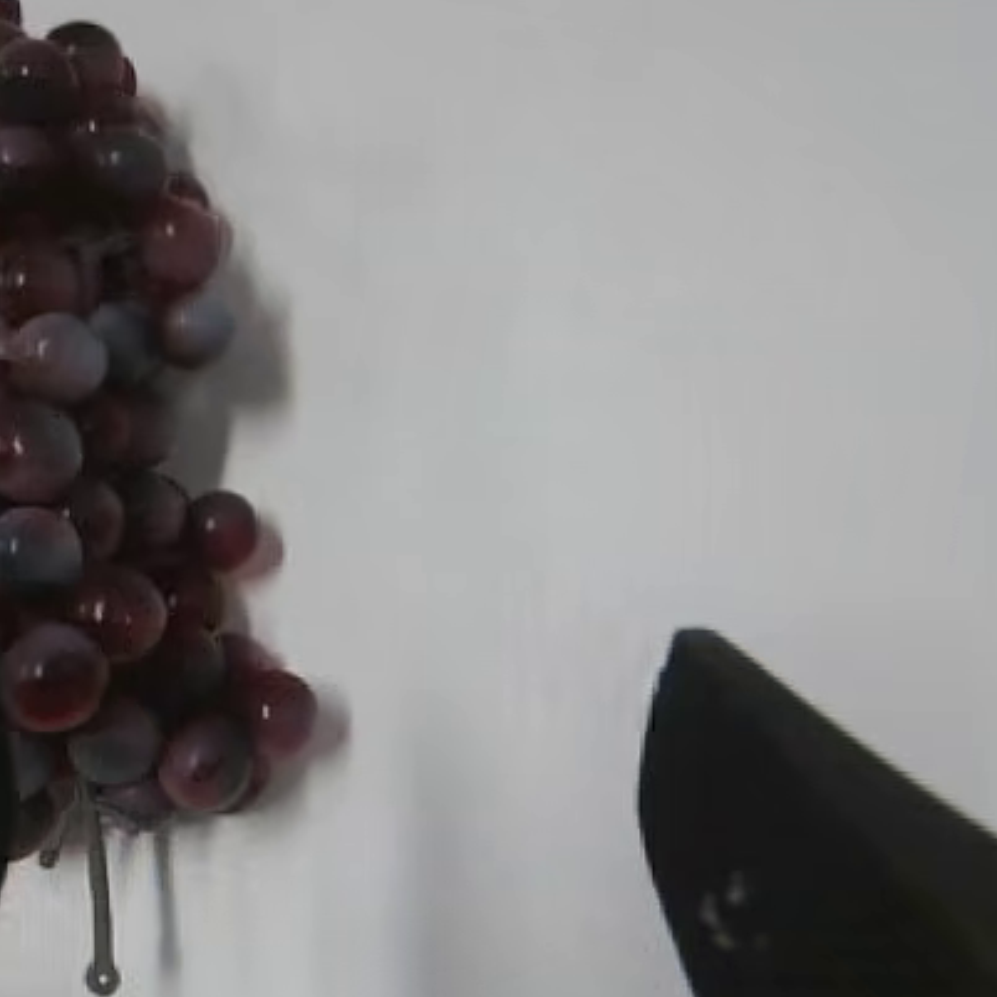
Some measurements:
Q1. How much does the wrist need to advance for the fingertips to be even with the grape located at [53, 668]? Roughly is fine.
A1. Around 9 centimeters forward.

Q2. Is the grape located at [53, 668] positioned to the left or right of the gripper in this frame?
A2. Left, that's it.

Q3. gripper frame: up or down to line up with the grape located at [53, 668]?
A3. Shift down.

